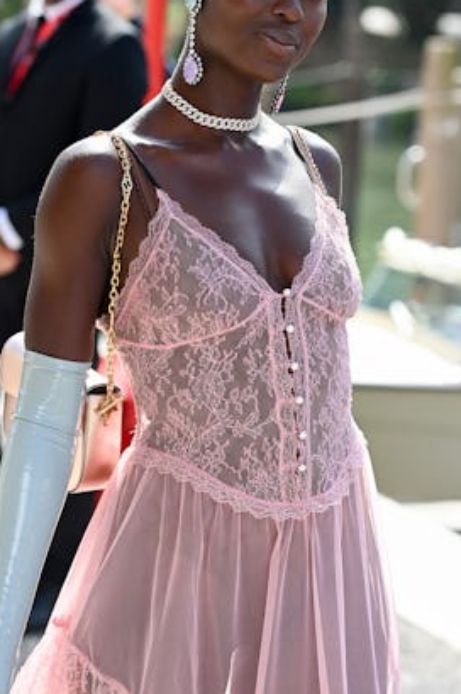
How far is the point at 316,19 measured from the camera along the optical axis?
274cm

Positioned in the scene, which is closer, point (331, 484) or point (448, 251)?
point (331, 484)

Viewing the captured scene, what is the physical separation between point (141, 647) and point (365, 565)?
337 millimetres

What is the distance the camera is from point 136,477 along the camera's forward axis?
9.18ft

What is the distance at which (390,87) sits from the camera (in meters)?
35.6

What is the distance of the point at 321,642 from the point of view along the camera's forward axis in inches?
107

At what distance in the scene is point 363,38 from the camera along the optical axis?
49.7ft

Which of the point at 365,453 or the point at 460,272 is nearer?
the point at 365,453

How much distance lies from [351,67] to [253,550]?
1208cm

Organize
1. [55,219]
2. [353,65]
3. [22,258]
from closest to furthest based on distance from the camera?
[55,219] → [22,258] → [353,65]

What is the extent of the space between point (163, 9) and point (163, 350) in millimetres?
5508

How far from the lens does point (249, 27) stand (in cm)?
271

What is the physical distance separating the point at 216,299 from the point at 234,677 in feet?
1.68

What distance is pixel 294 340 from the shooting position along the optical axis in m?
2.75

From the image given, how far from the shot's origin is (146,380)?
278 cm

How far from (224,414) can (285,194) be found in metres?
0.35

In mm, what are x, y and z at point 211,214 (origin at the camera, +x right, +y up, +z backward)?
(-27, 182, -2767)

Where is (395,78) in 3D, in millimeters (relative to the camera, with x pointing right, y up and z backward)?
(3107, 5035, -37681)

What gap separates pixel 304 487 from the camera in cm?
276

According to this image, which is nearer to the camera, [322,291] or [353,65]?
[322,291]

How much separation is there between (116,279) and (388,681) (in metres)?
0.68

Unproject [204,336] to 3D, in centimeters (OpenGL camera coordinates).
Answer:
(-4, 1, -272)

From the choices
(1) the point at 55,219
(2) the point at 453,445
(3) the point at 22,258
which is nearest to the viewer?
(1) the point at 55,219
